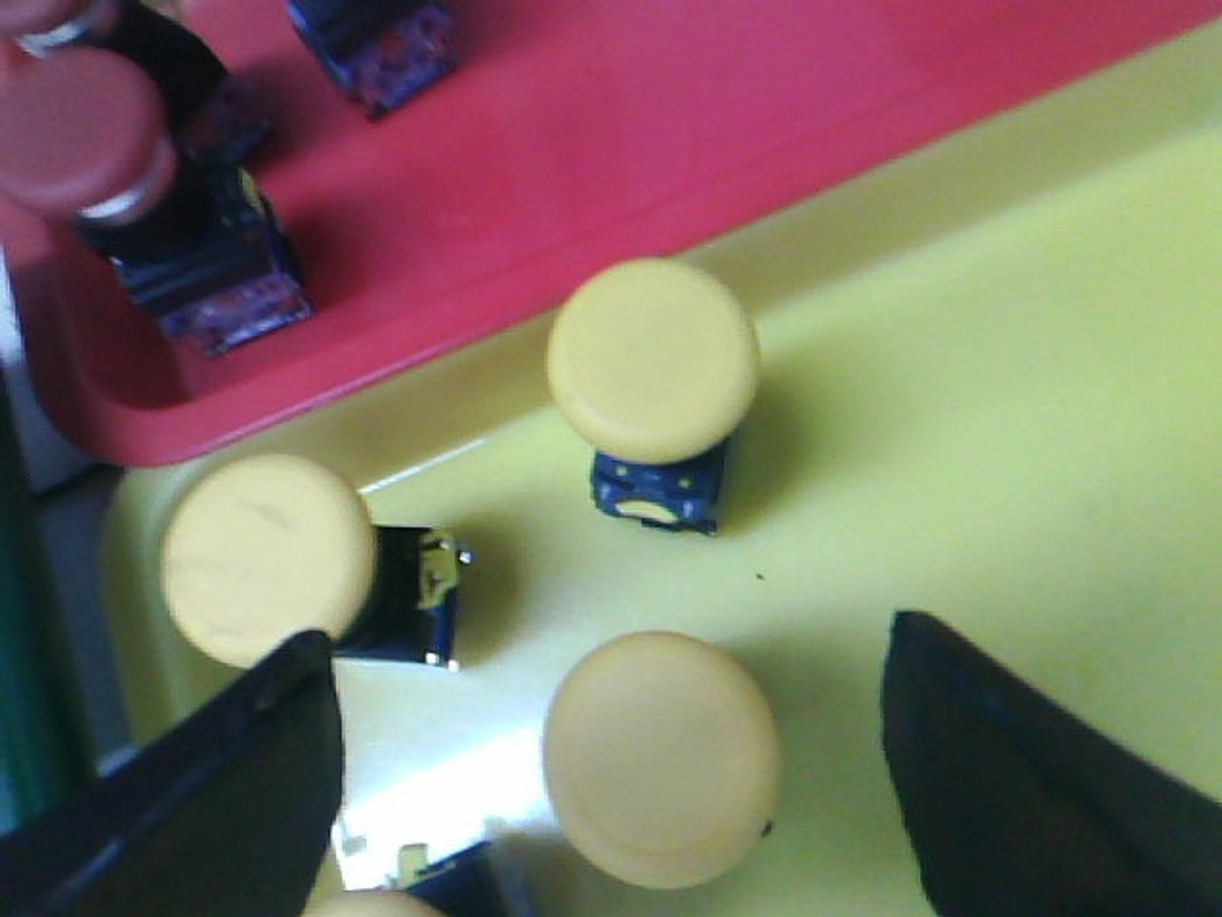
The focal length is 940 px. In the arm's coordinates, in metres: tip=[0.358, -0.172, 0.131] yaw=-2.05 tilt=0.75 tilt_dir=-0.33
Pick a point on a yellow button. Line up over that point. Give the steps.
Yellow button: at (659, 759)
Spot straight below the gripper: (659, 720)
Error right in the picture: about 0.000 m
Error up in the picture: about -0.006 m
Picture right, in the arm's axes = (cos(yaw), sin(yaw)) = (cos(-2.05), sin(-2.05)) = (-0.461, -0.887)
Picture up, in the arm's axes = (-sin(yaw), cos(yaw)) = (0.887, -0.461)
Move = error right * picture right + error up * picture up = 0.000 * (-0.461, -0.887) + (-0.006) * (0.887, -0.461) = (-0.005, 0.003) m
Target = tip + move = (0.358, -0.172) + (-0.005, 0.003) = (0.353, -0.169) m
Distance to move = sqrt((-0.005)^2 + 0.003^2) = 0.006 m
Lined up before the move (within 0.02 m)? 0.006 < 0.02, so yes
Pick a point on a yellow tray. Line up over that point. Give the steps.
Yellow tray: at (1032, 383)
Spot straight below the gripper: (659, 720)
Error right in the picture: about 0.089 m
Error up in the picture: about 0.085 m
Picture right, in the arm's axes = (cos(yaw), sin(yaw)) = (cos(-2.05), sin(-2.05)) = (-0.461, -0.887)
Picture up, in the arm's axes = (-sin(yaw), cos(yaw)) = (0.887, -0.461)
Move = error right * picture right + error up * picture up = 0.089 * (-0.461, -0.887) + 0.085 * (0.887, -0.461) = (0.034, -0.118) m
Target = tip + move = (0.358, -0.172) + (0.034, -0.118) = (0.392, -0.290) m
Distance to move = sqrt(0.034^2 + (-0.118)^2) = 0.123 m
Lined up before the move (within 0.02 m)? 0.123 >= 0.02, so no
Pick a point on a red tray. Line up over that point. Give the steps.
Red tray: at (631, 134)
Spot straight below the gripper: (659, 720)
Error right in the picture: about -0.009 m
Error up in the picture: about 0.167 m
Picture right, in the arm's axes = (cos(yaw), sin(yaw)) = (cos(-2.05), sin(-2.05)) = (-0.461, -0.887)
Picture up, in the arm's axes = (-sin(yaw), cos(yaw)) = (0.887, -0.461)
Move = error right * picture right + error up * picture up = -0.009 * (-0.461, -0.887) + 0.167 * (0.887, -0.461) = (0.152, -0.069) m
Target = tip + move = (0.358, -0.172) + (0.152, -0.069) = (0.510, -0.241) m
Distance to move = sqrt(0.152^2 + (-0.069)^2) = 0.167 m
Lined up before the move (within 0.02 m)? 0.167 >= 0.02, so no
